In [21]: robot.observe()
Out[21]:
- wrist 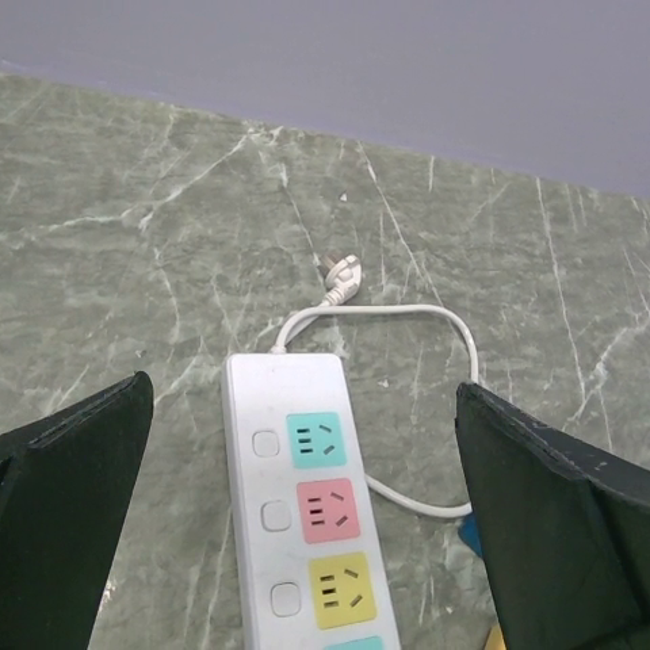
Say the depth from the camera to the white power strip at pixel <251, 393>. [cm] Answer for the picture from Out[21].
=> ~32.4 centimetres
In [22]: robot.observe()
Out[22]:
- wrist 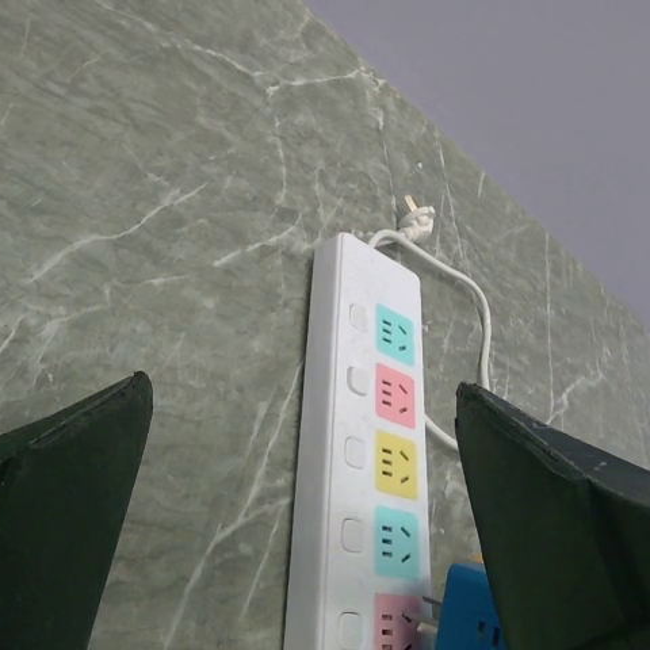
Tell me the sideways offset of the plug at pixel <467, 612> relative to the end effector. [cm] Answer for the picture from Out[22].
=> Right by 6.8 centimetres
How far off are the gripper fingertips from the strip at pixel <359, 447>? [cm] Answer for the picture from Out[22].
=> ~14.6 centimetres
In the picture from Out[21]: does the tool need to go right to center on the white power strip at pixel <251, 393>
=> No
